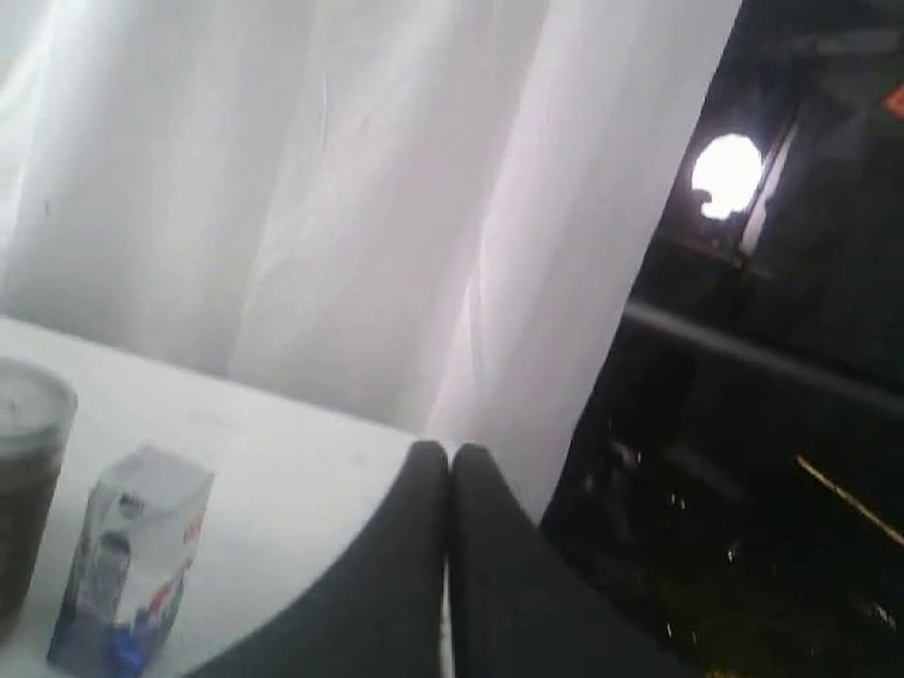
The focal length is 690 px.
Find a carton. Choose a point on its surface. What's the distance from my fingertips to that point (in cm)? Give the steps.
Where the fingertips would meet: at (447, 492), depth ≈ 12.0 cm
Carton: at (132, 558), depth ≈ 34.4 cm
Forward = object depth − fingertip depth = 34.4 − 12.0 = 22.4 cm
Right of the fingertips ≈ -15.5 cm
Down from the fingertips ≈ 9.1 cm
Straight-line distance = √(forward² + right² + down²) = √(22.4² + (-15.5)² + 9.1²) = 28.7 cm
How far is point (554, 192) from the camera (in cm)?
76.1
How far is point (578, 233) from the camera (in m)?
0.774
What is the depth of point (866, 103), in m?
1.128
